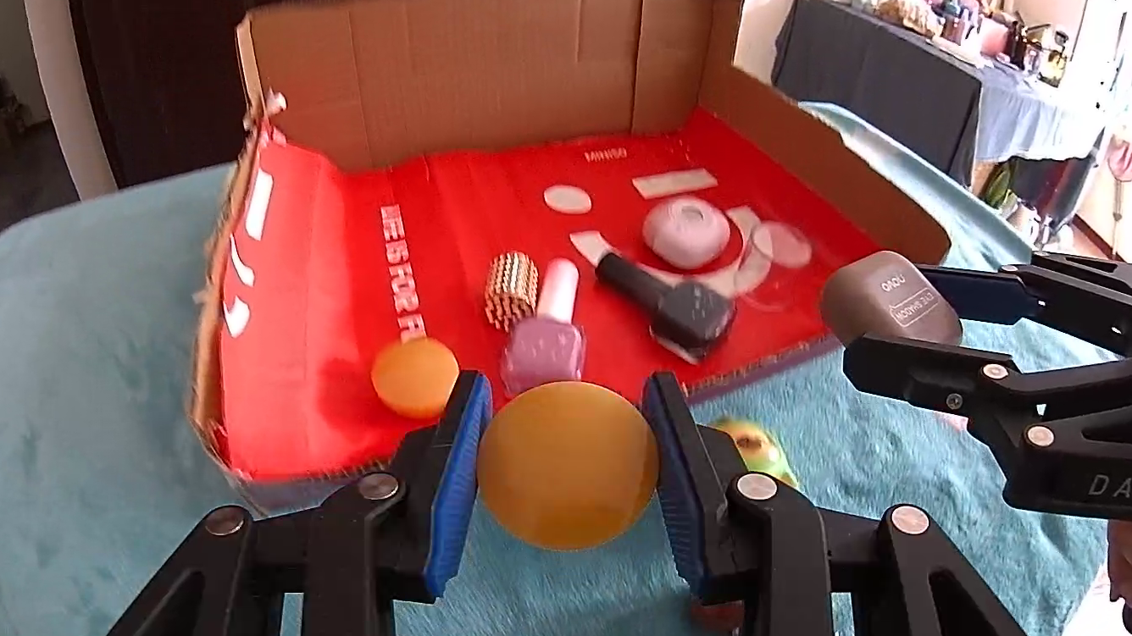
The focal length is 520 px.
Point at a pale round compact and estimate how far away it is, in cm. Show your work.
Position in the image: (687, 230)
Endpoints: (652, 209), (719, 253)
Apparent size = sqrt((719 - 652)**2 + (253 - 209)**2) = 80 px
Actual size ~ 4.7 cm
Depth = focal length * actual size / apparent size = 520 * 4.7 / 80 = 30.6 cm
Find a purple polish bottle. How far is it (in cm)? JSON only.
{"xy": [546, 349], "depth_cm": 22.3}
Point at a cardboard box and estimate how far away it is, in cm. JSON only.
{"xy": [381, 78], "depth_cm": 33.1}
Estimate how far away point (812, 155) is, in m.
0.323
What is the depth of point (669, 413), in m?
0.098
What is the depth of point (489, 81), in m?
0.363
